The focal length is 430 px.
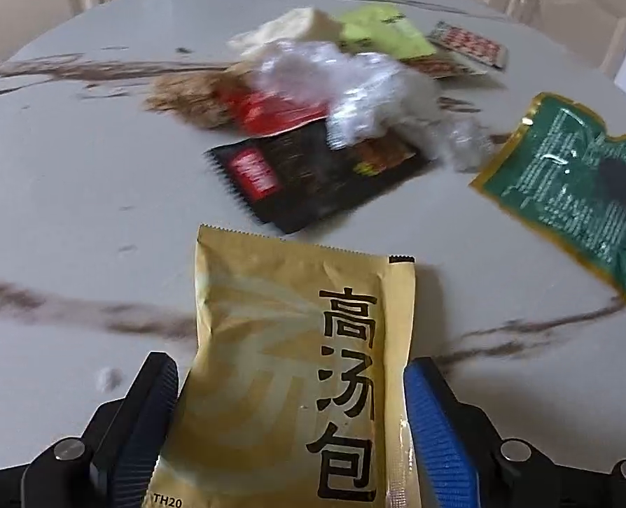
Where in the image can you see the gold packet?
(293,392)

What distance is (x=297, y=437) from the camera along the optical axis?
0.115 meters

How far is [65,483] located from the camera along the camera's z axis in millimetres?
64

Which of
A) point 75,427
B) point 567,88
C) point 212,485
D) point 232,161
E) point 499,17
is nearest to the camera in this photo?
point 212,485

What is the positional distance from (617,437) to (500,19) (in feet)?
1.476

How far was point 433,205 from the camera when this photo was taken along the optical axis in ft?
0.732

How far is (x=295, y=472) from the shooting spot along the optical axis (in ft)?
0.352

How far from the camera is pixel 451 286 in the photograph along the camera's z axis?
0.633 feet

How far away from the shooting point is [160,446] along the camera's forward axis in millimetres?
99

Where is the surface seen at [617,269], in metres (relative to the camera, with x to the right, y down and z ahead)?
(0.165, 0.008, 0.200)

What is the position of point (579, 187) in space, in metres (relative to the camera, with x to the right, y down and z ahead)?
(0.149, -0.037, 0.215)

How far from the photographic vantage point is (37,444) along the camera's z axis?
12.9cm

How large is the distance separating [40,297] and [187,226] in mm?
75

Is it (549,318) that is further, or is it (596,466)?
(549,318)

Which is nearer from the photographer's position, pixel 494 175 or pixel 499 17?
pixel 494 175

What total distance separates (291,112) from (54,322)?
15.7cm

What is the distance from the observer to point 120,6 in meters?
0.356

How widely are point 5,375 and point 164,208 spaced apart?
10.7 cm
